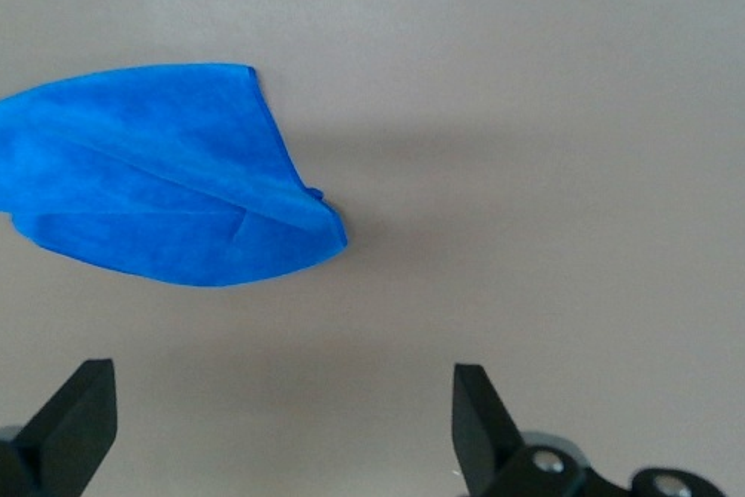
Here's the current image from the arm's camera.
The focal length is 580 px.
Query: Approach-axis distance from fingertips to the towel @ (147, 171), please. (Unit: centimetres)
Result: About 30.5 cm.
Query: how far to strafe and how far to raise or lower to aim at the towel
(Unit: centimetres)
Result: 13.1 cm left / 2.1 cm up.
